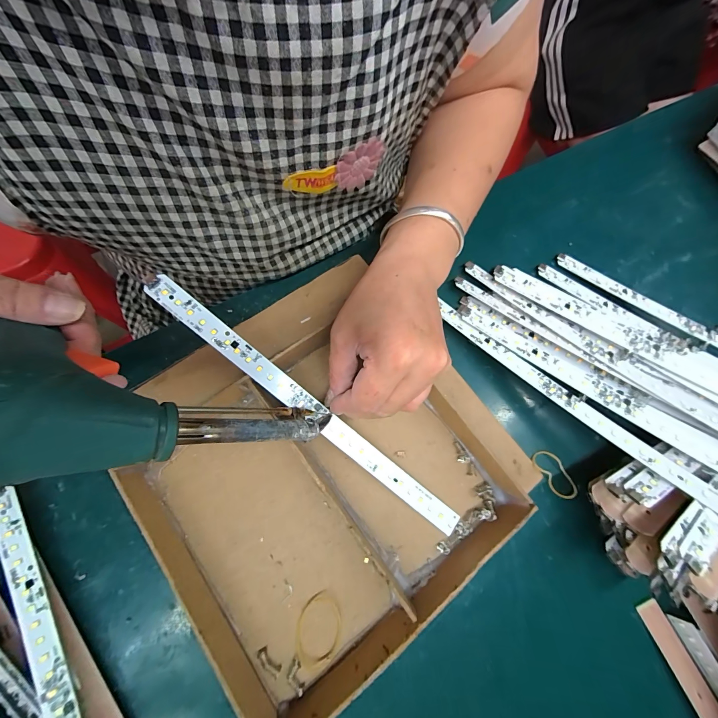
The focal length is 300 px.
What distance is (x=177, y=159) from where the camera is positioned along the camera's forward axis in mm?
165

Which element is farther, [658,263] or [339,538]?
[658,263]

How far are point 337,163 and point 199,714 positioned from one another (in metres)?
0.368

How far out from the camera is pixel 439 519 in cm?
23.7

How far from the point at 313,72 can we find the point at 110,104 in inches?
3.81

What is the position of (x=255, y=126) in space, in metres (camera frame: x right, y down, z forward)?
(-0.056, -0.126, 0.165)

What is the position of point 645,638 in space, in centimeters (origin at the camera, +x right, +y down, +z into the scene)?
(21.5, 20.9, 22.8)

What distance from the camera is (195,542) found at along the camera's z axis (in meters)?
0.221

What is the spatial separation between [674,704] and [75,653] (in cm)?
41.3

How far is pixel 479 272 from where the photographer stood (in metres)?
0.298

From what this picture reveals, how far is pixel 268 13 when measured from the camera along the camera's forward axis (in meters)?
0.128

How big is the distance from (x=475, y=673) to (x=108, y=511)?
0.948 feet

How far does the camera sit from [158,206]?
0.185 m

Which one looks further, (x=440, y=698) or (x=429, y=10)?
(x=440, y=698)

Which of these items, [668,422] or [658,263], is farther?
[658,263]

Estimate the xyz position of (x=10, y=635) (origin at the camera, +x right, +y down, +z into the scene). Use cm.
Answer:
(-22.1, 17.6, 19.3)

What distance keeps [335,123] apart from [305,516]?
262 millimetres

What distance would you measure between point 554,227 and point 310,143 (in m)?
0.278

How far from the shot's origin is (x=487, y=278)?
0.294 m

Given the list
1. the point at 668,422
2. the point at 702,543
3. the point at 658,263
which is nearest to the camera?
the point at 702,543

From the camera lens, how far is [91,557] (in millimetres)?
216

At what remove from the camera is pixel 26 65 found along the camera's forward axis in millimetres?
130

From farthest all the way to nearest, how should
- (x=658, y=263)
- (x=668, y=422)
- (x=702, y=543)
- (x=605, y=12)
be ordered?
(x=605, y=12) → (x=658, y=263) → (x=668, y=422) → (x=702, y=543)
